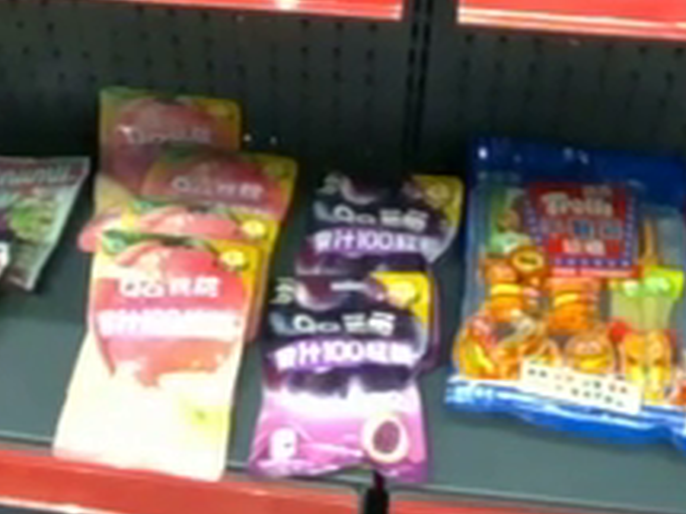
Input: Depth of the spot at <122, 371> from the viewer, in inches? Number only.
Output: 26.4
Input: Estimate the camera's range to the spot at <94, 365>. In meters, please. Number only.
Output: 0.679
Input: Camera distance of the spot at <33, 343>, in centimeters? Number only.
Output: 70.2
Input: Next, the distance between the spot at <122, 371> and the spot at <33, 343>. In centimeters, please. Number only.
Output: 7.6
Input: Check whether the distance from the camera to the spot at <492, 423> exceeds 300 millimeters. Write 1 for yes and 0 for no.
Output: 1
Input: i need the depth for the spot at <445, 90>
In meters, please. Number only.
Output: 0.771
